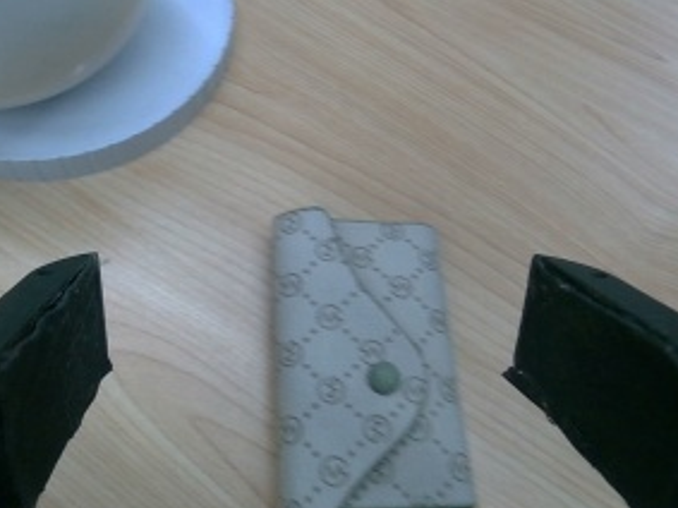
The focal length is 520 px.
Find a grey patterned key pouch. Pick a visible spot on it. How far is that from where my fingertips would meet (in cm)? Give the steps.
Where the fingertips would meet: pixel (306, 276), depth: about 11.2 cm
Grey patterned key pouch: pixel (372, 444), depth: about 15.9 cm
Ahead = object depth - fingertip depth = 15.9 - 11.2 = 4.7 cm
Right of the fingertips: about 2.4 cm
Down from the fingertips: about 5.4 cm
Distance = sqrt(ahead^2 + right^2 + down^2) = sqrt(4.7^2 + 2.4^2 + 5.4^2) = 7.6 cm
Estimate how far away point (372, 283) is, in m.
0.188
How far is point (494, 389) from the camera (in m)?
0.197
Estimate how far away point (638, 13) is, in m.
0.284
